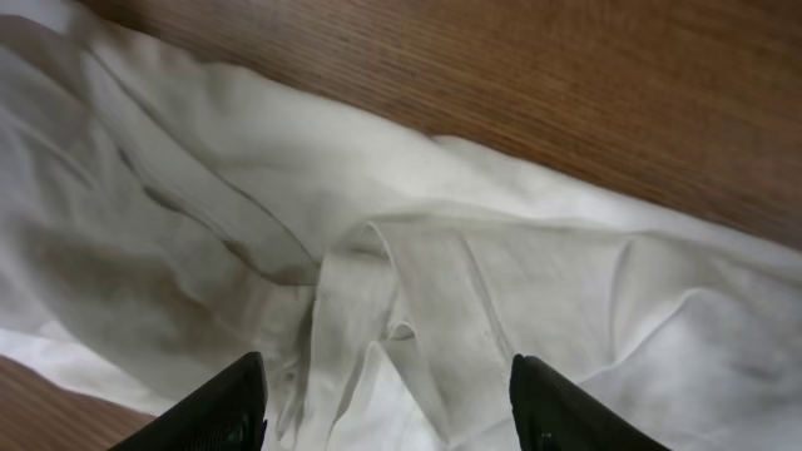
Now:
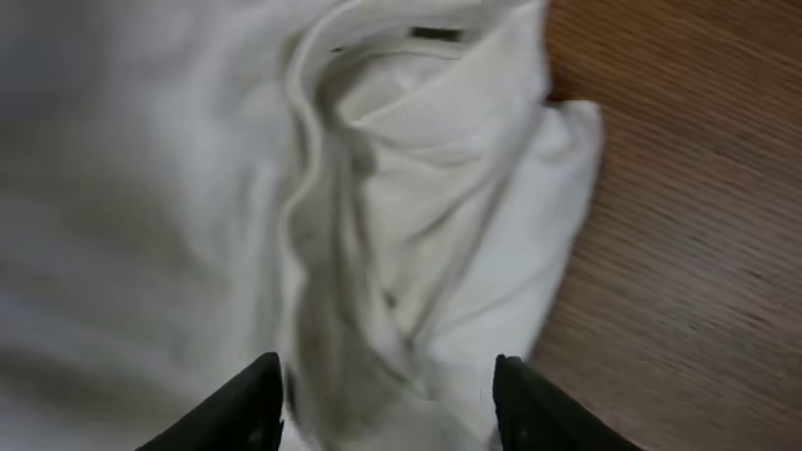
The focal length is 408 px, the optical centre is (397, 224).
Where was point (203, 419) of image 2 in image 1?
on the gripper
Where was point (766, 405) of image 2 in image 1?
out of view
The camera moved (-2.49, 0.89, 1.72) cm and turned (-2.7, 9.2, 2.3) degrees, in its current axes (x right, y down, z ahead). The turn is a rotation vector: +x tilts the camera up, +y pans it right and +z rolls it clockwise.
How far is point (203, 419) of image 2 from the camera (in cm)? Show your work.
Match in image 1: it moves with the camera, so can't triangulate
Depth ≈ 6.2 cm
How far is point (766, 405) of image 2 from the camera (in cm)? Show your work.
Match in image 1: out of view, so can't triangulate
Depth ≈ 15.4 cm
